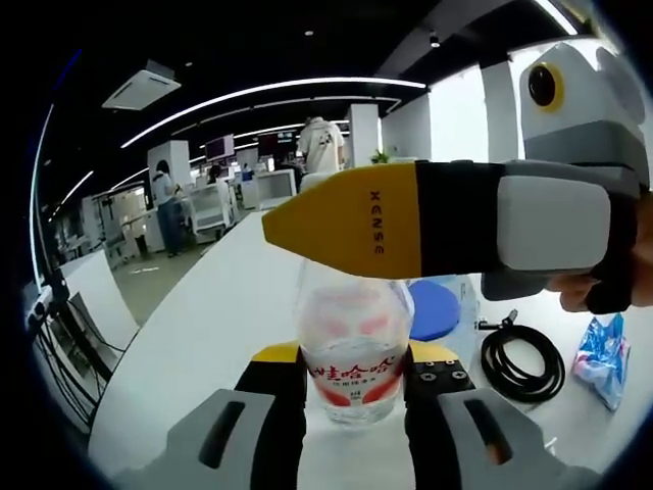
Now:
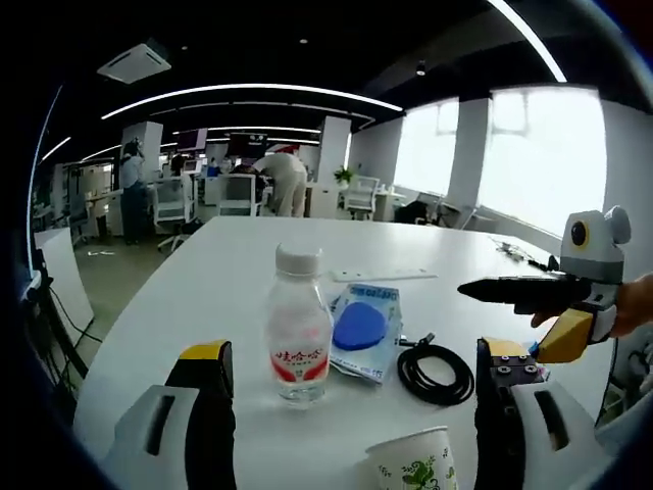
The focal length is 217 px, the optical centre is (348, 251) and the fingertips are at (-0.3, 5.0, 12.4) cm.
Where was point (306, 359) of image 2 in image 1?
[368, 376]
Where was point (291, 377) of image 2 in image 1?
[342, 400]
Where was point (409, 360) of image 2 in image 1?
[493, 347]
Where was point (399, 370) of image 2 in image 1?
[483, 360]
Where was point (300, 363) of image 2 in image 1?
[357, 382]
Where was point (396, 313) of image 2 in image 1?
[468, 290]
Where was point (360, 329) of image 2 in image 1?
[431, 313]
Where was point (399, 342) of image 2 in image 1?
[479, 325]
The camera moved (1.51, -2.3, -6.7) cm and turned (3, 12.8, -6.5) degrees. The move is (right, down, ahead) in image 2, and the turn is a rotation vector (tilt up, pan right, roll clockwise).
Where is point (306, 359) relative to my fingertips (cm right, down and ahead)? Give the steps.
Match in image 1: (368, 376)
Lens distortion: too large to triangulate
Estimated depth ≈ 14.9 cm
Right of the camera ≈ -3.2 cm
Down from the camera ≈ 8.3 cm
Offset = (right, down, depth) − fingertips = (-3.2, 8.3, 14.9) − (-0.3, 5.0, 12.4) = (-2.9, 3.3, 2.5) cm
Is that point where the fingertips would close? no
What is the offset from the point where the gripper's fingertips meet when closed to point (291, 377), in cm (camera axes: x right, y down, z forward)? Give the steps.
Match in image 1: (342, 400)
Lens distortion: large, but it mostly cancels out here
Without the rotation = (342, 400) rotated by (-3, -12.8, 6.5) degrees = (272, 420)
Shift in y = 420 − 377 = 43 px
Pixels from centre = 420 − 251 = 169 px
Depth = (focal length × move down − pixels from centre × move ahead) / shift = (217 × (-2.3) − 169 × (-6.7)) / 43 = (-499.1 − (-1132.3)) / 43 = 633.2 / 43 = 14.7 cm
Right of the camera ≈ -4.5 cm
Down from the camera ≈ 10.0 cm
Offset = (right, down, depth) − fingertips = (-4.5, 10.0, 14.7) − (-0.3, 5.0, 12.4) = (-4.2, 5.0, 2.3) cm
Is that point where the fingertips would close? no
